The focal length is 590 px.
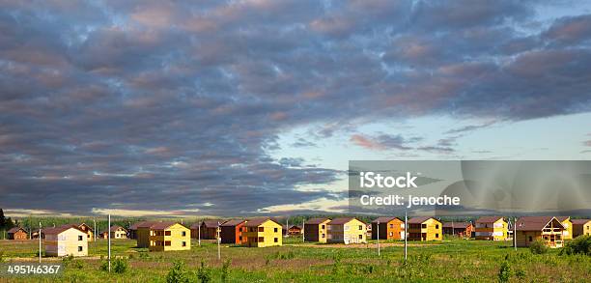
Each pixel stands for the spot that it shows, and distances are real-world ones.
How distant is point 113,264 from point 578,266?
41030 millimetres

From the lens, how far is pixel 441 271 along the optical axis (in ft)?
152

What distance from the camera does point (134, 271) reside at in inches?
1960

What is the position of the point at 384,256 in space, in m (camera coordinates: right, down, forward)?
(10.09, 12.98, 66.25)

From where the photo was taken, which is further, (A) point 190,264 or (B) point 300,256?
(B) point 300,256

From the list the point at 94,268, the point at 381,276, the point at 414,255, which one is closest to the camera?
the point at 381,276

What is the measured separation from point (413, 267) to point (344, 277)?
8820 mm

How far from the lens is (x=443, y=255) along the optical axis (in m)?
66.5

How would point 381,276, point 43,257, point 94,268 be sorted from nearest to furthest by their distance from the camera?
point 381,276
point 94,268
point 43,257

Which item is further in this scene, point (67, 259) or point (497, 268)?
point (67, 259)

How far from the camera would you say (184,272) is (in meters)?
45.4

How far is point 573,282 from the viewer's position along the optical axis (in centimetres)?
3909

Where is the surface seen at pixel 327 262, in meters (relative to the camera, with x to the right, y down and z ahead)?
(3.27, 12.20, 59.28)

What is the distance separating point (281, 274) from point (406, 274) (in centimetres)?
953

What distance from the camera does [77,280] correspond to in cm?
4231

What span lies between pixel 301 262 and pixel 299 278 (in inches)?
660

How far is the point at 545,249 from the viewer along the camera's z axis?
237 ft

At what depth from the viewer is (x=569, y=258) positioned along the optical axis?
5909cm

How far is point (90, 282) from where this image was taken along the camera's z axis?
135 ft

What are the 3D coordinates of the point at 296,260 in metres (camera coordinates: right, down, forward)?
(0.16, 12.76, 63.03)

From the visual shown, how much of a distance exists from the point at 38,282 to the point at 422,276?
27334 millimetres

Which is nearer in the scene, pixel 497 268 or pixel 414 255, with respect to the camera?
pixel 497 268

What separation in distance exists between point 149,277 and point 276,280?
9.90 m
